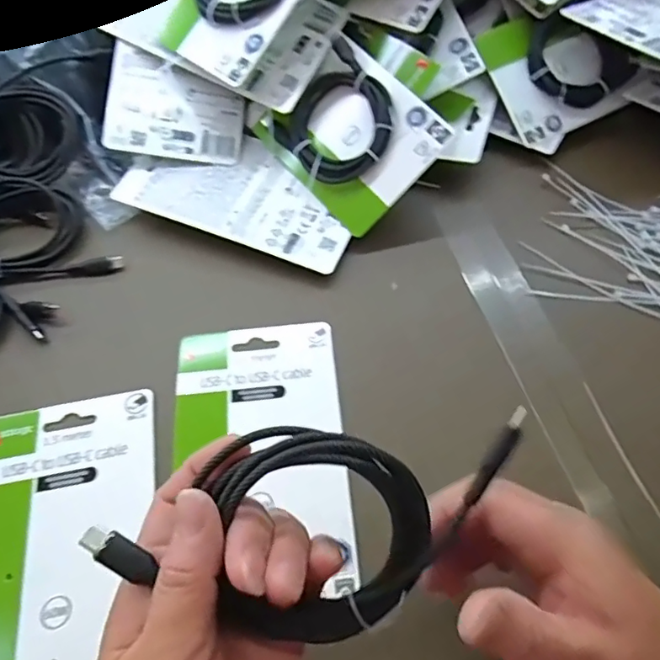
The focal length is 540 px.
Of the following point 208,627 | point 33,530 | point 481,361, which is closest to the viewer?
point 208,627

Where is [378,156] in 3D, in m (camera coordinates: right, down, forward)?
(0.034, -0.124, 0.382)

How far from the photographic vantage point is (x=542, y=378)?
338mm

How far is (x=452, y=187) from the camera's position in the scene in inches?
16.75

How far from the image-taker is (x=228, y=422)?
0.326 meters

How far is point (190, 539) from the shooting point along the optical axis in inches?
7.09

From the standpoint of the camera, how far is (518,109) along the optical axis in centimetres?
42.8

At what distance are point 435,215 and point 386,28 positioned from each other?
0.145 metres

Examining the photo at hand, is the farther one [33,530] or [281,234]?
[281,234]

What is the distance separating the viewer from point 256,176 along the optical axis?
41.3 centimetres

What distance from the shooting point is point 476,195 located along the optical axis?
421mm

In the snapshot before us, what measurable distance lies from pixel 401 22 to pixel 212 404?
12.19 inches

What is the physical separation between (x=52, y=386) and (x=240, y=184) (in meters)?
0.195

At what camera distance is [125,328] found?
38.2 cm

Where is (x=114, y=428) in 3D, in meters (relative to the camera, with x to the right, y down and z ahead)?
(-0.130, 0.059, 0.325)

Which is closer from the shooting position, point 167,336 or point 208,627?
point 208,627

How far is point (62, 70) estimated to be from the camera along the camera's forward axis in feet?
1.421

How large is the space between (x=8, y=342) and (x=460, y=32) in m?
0.404

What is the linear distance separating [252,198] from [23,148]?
0.190 meters

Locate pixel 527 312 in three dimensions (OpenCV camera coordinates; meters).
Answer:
(0.134, -0.012, 0.363)

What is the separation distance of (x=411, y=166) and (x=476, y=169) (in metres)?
0.076

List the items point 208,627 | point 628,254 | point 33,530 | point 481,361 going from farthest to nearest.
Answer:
point 628,254 > point 481,361 > point 33,530 > point 208,627

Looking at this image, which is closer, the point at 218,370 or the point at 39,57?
the point at 218,370
